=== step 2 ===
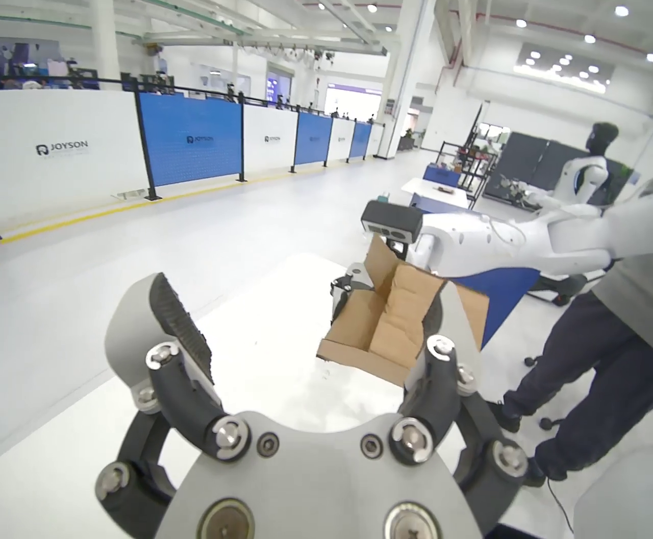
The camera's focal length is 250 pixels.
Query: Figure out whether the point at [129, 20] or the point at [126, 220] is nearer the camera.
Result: Closer: the point at [126, 220]
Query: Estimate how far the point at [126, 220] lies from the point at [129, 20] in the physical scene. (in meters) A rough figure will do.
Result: 6.2 m
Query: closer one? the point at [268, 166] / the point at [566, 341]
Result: The point at [566, 341] is closer.
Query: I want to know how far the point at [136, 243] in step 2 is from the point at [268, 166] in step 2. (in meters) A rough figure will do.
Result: Approximately 2.6 m.
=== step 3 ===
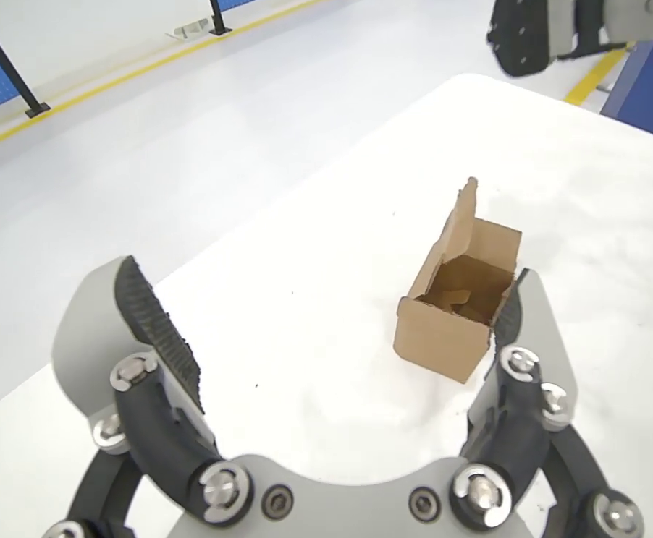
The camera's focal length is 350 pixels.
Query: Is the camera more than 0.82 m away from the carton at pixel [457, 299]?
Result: No.
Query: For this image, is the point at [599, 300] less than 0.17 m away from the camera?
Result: No.
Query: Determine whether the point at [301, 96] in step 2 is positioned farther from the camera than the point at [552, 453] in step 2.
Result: Yes.
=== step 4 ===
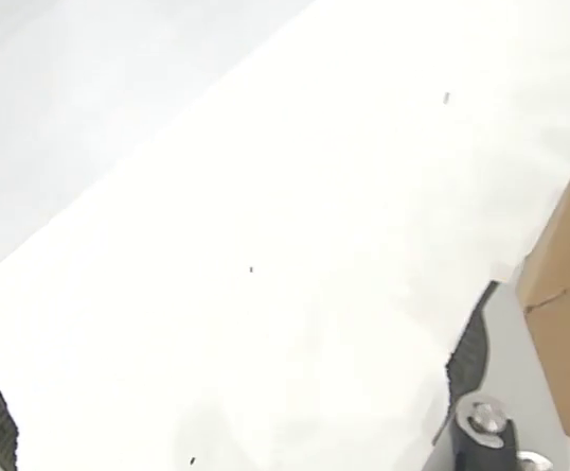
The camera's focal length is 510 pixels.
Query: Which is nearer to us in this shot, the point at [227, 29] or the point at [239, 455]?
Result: The point at [239, 455] sits closer.
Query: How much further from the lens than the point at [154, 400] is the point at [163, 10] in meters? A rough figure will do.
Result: Roughly 1.4 m.
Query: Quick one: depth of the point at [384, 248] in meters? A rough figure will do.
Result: Somewhere near 0.3 m.
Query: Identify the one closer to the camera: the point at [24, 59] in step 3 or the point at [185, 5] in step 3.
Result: Closer: the point at [24, 59] in step 3
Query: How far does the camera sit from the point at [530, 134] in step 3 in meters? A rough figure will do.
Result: It's roughly 0.5 m from the lens.
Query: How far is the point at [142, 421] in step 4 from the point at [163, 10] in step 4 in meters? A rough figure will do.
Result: Close to 1.6 m.
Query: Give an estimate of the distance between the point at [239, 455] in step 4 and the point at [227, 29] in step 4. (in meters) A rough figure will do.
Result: roughly 1.5 m
